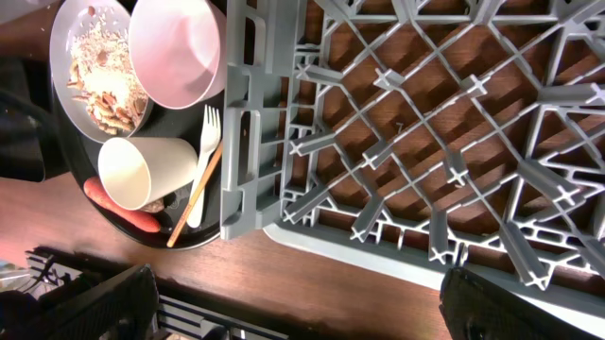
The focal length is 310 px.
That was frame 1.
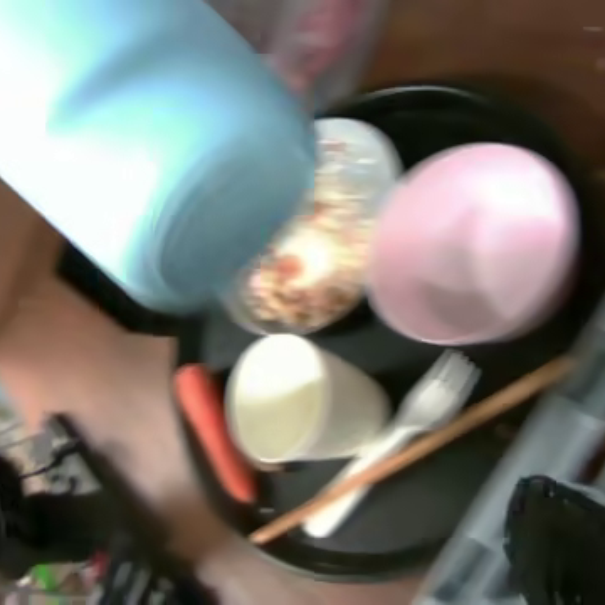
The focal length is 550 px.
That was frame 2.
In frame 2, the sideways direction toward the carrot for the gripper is left.
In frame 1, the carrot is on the left.
